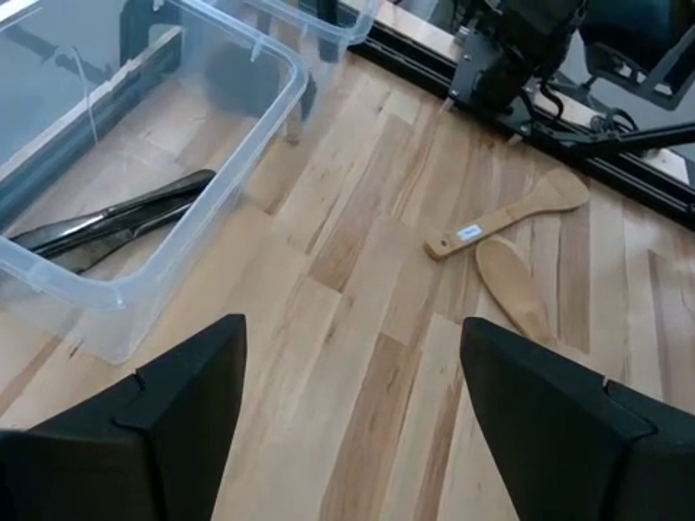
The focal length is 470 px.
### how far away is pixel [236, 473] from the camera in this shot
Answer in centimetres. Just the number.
32.7

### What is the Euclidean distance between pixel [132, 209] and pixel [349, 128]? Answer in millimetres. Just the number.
288

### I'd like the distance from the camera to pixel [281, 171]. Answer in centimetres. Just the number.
50.4

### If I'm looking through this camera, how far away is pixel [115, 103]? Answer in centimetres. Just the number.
45.2

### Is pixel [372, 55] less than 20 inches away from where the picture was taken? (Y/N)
N

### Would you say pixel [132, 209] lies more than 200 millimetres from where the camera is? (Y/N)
Y

